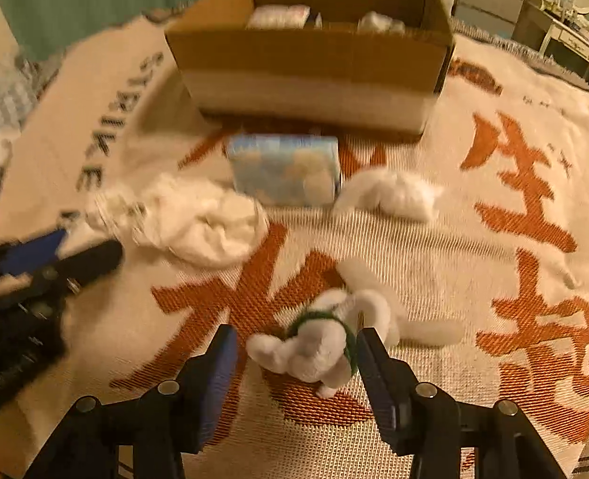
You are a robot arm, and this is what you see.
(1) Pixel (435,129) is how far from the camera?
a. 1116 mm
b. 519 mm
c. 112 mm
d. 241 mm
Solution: d. 241 mm
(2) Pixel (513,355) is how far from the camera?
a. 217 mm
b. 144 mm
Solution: b. 144 mm
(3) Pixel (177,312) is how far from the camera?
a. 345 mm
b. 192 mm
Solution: b. 192 mm
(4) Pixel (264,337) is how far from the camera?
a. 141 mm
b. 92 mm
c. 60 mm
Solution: a. 141 mm
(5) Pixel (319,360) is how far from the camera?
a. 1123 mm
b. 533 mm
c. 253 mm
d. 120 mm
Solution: d. 120 mm
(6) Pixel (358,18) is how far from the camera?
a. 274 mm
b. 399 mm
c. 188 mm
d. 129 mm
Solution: a. 274 mm
